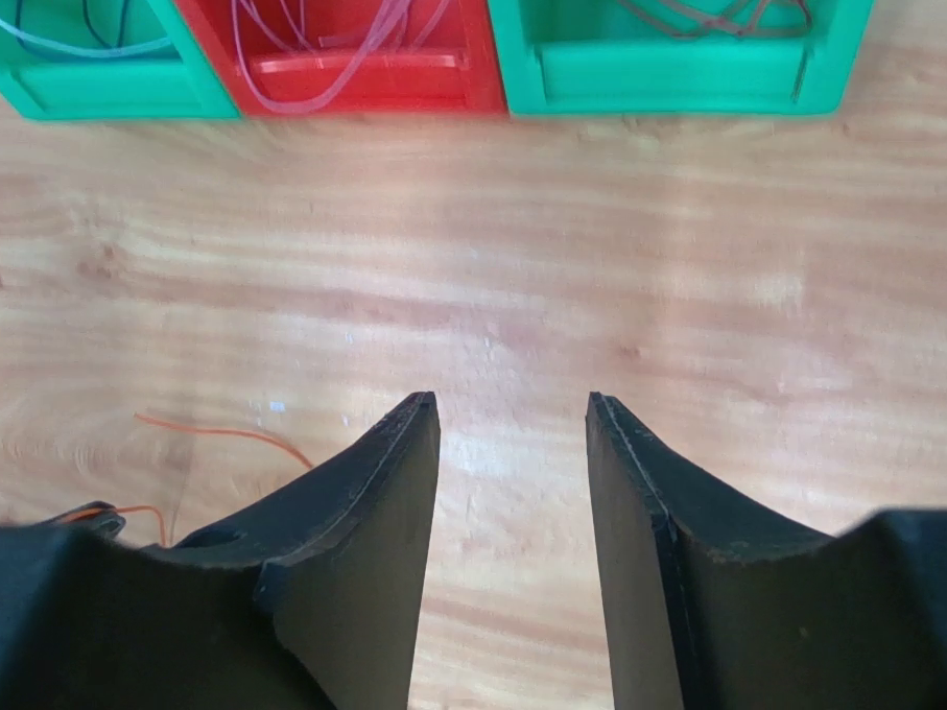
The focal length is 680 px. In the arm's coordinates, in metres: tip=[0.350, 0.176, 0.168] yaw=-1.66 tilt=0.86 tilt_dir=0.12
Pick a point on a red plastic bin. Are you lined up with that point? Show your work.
Red plastic bin: pixel (440, 76)
Going straight down, the gripper lands at: (597, 355)
Error right in the image: about -0.054 m
Error up in the image: about 0.111 m
Image right, in the arm's axes = (cos(yaw), sin(yaw)) = (cos(-1.66), sin(-1.66)) = (-0.089, -0.996)
Image up, in the arm's axes = (-sin(yaw), cos(yaw)) = (0.996, -0.089)
Move = error right * image right + error up * image up = -0.054 * (-0.089, -0.996) + 0.111 * (0.996, -0.089) = (0.115, 0.044) m
Target = tip + move = (0.350, 0.176) + (0.115, 0.044) = (0.465, 0.220) m
Distance to move = sqrt(0.115^2 + 0.044^2) = 0.123 m
Lined up (within 0.02 m)? 0.123 >= 0.02, so no
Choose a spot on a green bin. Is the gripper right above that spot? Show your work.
Green bin: pixel (592, 64)
Going straight down, the gripper lands at: (597, 355)
Error right in the image: about 0.005 m
Error up in the image: about 0.109 m
Image right, in the arm's axes = (cos(yaw), sin(yaw)) = (cos(-1.66), sin(-1.66)) = (-0.089, -0.996)
Image up, in the arm's axes = (-sin(yaw), cos(yaw)) = (0.996, -0.089)
Move = error right * image right + error up * image up = 0.005 * (-0.089, -0.996) + 0.109 * (0.996, -0.089) = (0.108, -0.015) m
Target = tip + move = (0.350, 0.176) + (0.108, -0.015) = (0.458, 0.161) m
Distance to move = sqrt(0.108^2 + (-0.015)^2) = 0.109 m
Lined up (within 0.02 m)? 0.109 >= 0.02, so no
